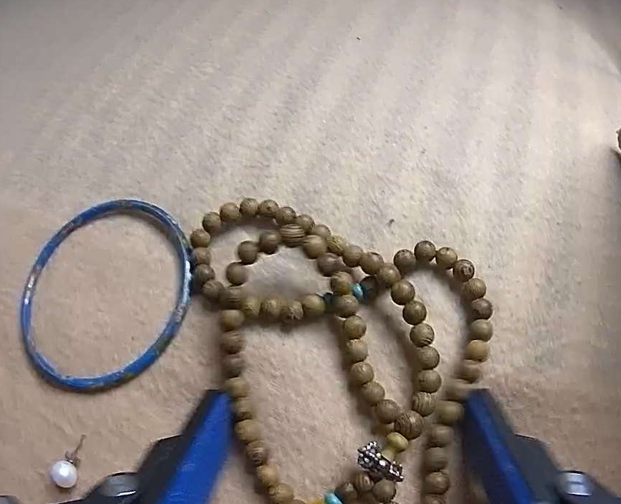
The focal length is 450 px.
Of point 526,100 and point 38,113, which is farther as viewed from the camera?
point 38,113

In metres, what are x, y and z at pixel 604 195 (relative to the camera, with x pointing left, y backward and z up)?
(-0.105, -0.134, 0.022)

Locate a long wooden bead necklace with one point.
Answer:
(417, 311)

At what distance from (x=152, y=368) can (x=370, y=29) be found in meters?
0.169

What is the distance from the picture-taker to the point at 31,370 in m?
0.128

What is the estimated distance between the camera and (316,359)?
0.392ft

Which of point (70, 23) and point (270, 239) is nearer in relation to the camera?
point (270, 239)

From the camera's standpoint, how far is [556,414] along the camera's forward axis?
0.338 ft

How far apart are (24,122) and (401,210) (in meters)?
0.195

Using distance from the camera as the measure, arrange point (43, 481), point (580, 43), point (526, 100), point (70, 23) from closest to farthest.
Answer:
point (43, 481), point (526, 100), point (580, 43), point (70, 23)

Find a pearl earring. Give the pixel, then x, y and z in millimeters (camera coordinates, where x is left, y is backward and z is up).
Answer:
[62,474], at (76, -105, -64)

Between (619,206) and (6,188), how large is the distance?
0.838 feet

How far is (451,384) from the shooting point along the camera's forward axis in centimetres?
11.1

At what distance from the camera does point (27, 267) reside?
0.484ft

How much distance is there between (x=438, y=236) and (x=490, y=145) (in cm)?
4.5

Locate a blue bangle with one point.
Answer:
(97, 384)

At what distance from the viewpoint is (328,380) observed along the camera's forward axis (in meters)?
0.116

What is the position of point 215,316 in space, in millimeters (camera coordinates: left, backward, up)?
(28, -129, -19)

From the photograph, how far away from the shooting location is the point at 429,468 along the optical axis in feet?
0.332

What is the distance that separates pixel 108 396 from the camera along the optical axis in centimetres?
12.1
